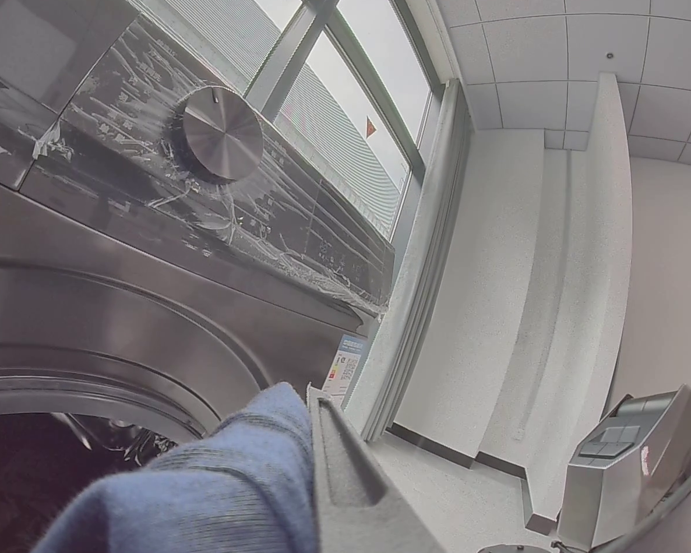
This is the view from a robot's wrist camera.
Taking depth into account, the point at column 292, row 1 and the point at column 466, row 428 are 288 cm apart.
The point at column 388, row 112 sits 173 cm from the camera.
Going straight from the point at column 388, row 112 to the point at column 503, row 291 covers 160 cm.
